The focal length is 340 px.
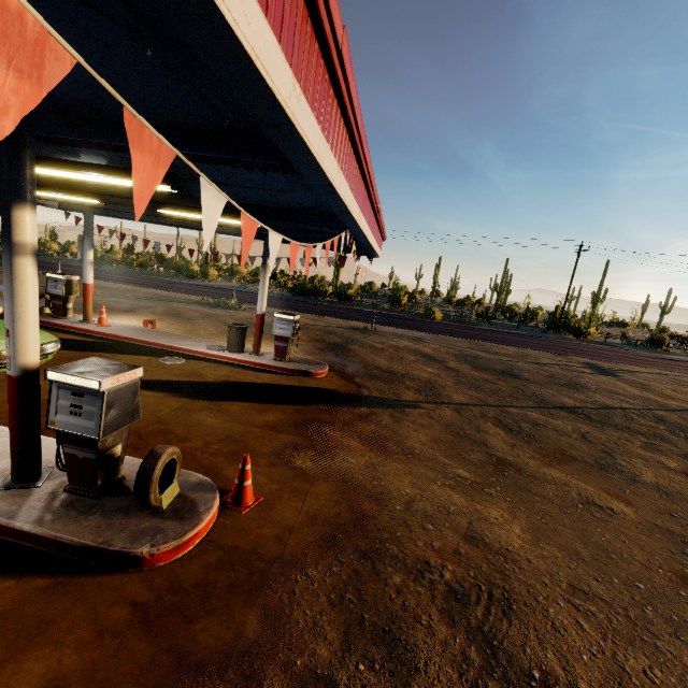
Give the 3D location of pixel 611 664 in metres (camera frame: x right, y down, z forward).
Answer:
(2.55, 3.06, 3.28)

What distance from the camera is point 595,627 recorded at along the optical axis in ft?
12.0

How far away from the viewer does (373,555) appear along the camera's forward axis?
165 inches

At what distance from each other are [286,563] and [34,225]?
4.60 m

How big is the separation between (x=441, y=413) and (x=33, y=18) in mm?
9263

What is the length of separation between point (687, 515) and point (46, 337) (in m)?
13.0

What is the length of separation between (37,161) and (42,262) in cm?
3380

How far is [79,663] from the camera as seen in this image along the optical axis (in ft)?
8.72

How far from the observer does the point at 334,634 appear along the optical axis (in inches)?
126

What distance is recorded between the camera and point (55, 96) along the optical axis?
2.89 metres

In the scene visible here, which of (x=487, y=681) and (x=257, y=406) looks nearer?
(x=487, y=681)

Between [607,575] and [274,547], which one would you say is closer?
[274,547]

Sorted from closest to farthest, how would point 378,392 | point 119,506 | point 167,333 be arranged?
point 119,506 → point 378,392 → point 167,333

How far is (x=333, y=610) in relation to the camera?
3430 millimetres

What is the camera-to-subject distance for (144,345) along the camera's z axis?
36.6ft

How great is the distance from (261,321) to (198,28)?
1014 centimetres

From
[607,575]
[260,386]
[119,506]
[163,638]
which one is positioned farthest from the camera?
[260,386]

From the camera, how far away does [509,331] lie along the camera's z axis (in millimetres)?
29156

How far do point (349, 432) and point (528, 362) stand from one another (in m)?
12.7

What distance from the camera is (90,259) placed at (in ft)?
38.4

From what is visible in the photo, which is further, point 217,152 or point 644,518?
point 644,518

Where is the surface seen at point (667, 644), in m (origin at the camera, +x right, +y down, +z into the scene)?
(3.36, 3.13, 3.58)

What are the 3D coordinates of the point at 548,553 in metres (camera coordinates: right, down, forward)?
(2.77, 2.83, 4.65)
